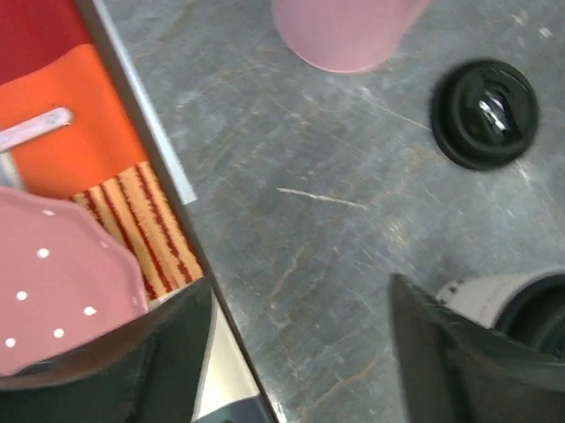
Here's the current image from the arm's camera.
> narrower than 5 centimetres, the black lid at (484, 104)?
no
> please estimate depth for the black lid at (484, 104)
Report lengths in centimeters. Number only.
32.6
